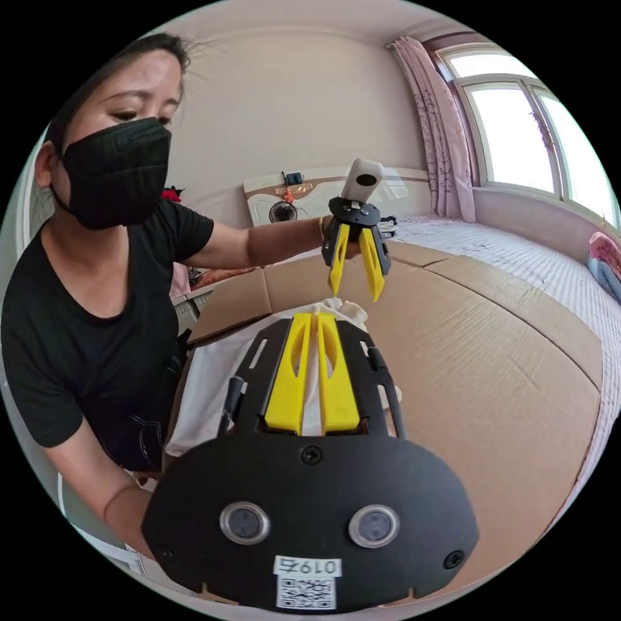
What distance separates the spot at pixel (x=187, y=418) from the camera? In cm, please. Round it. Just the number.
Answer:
27
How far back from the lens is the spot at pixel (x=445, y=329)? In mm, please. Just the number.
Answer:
355
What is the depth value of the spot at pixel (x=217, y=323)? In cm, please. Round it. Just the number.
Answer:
60
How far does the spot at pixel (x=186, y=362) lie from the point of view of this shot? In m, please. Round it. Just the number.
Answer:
0.45
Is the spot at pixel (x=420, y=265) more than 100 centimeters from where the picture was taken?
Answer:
no
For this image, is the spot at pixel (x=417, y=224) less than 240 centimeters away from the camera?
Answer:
yes
